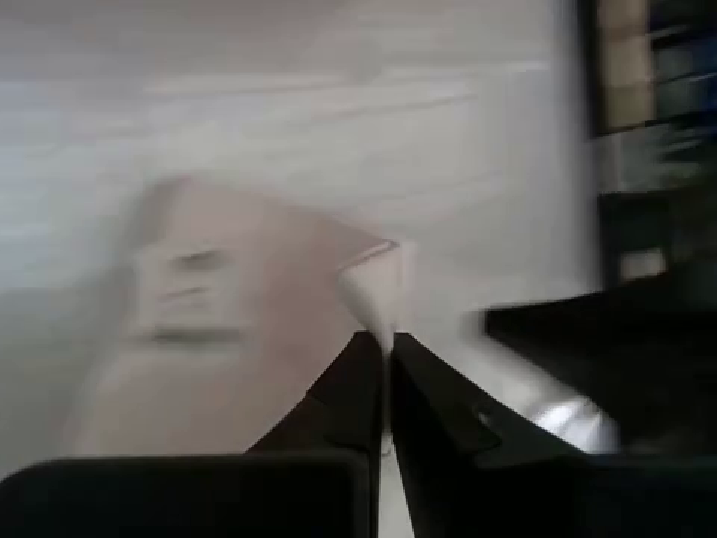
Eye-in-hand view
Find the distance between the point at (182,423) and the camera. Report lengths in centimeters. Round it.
I'd estimate 18 cm.
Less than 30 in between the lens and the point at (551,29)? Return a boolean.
True
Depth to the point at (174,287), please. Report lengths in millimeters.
The point at (174,287) sits about 180 mm away.
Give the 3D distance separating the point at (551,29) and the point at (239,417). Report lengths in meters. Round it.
Roughly 0.41 m in a straight line.
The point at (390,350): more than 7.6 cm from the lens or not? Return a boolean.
True
